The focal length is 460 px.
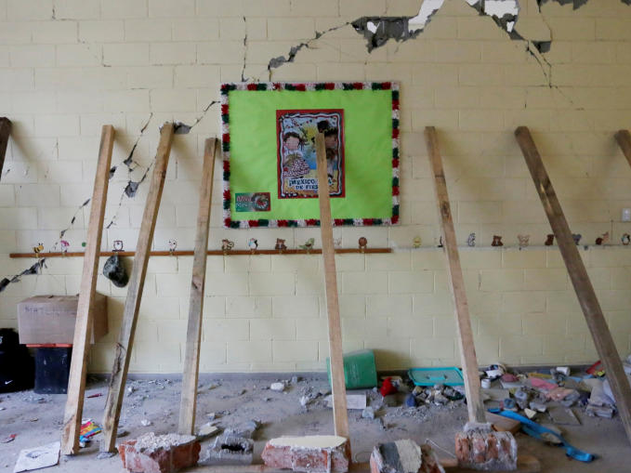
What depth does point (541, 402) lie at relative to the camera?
286 centimetres

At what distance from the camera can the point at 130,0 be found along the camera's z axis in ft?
10.7

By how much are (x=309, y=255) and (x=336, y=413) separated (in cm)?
128

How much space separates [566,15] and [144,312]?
370 cm

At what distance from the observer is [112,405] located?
252 cm

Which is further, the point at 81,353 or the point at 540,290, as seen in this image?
the point at 540,290

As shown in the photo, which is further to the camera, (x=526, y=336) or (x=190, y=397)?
(x=526, y=336)

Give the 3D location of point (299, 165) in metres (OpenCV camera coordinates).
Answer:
(-0.11, -0.50, 3.28)

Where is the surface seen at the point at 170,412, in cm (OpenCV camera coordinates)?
(-90, 110, 291)

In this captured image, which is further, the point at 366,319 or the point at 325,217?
the point at 366,319

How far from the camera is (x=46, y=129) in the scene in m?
3.33

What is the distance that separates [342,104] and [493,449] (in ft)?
7.64

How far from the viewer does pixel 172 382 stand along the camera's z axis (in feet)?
11.1

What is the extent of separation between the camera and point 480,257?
3.31 metres

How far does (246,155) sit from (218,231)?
58 cm

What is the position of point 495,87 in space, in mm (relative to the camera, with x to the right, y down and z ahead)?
(1292, -1061, 3244)

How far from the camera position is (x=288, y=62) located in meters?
3.24

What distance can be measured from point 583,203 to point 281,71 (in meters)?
2.38

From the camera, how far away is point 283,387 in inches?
127

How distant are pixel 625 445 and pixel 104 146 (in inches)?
143

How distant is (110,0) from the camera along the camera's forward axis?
3.25 meters
